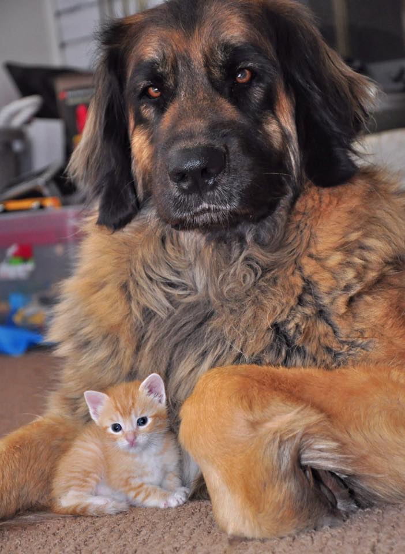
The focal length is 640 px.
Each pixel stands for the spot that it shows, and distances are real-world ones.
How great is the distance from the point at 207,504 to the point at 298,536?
24 cm

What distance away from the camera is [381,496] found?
3.72 feet

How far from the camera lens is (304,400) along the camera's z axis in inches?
45.0

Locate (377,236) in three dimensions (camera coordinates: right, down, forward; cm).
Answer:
(39, -9, 142)

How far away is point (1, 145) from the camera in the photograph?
464 cm

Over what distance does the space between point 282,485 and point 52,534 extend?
17.6 inches

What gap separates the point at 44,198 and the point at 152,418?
270 cm

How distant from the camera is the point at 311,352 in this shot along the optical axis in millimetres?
1322

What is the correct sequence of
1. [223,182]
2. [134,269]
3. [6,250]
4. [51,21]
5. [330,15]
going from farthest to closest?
1. [51,21]
2. [330,15]
3. [6,250]
4. [134,269]
5. [223,182]

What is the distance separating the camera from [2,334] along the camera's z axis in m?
3.29

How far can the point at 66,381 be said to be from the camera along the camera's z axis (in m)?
1.56

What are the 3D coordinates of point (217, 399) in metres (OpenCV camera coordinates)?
(0.03, 0.22, 1.13)

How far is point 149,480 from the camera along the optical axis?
4.29 feet

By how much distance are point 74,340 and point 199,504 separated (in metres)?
0.54

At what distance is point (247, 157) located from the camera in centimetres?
136

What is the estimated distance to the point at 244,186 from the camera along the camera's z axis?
135 centimetres

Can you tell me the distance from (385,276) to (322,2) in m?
3.93

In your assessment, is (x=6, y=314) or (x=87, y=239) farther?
(x=6, y=314)

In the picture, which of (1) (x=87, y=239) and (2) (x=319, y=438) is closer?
(2) (x=319, y=438)

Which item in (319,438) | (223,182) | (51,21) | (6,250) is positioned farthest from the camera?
(51,21)

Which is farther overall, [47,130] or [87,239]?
[47,130]

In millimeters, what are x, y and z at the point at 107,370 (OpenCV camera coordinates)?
(-222, 218, 1494)

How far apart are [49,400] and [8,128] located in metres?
3.32
